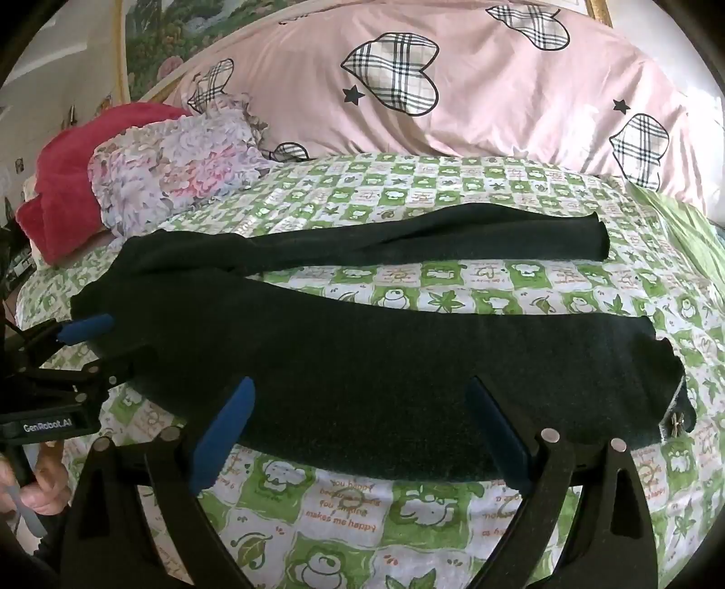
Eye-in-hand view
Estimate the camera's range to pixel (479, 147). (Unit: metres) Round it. Around 0.43 m
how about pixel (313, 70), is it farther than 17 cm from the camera Yes
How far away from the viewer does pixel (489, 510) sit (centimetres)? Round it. Around 9 cm
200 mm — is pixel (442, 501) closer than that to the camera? Yes
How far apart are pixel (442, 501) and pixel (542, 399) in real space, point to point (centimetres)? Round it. Around 8 cm
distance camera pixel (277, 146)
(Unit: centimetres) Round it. Around 55 cm
